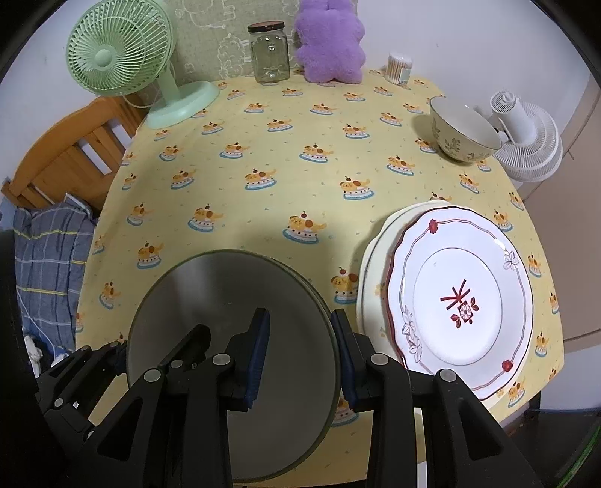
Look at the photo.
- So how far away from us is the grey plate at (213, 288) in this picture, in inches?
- 5.4 inches.
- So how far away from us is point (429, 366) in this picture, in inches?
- 5.5 inches.
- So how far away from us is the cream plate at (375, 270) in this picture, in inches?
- 6.9 inches.
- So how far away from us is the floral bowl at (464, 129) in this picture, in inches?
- 10.4 inches.
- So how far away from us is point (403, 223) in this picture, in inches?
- 7.5 inches.
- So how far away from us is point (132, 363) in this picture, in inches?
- 4.1 inches.
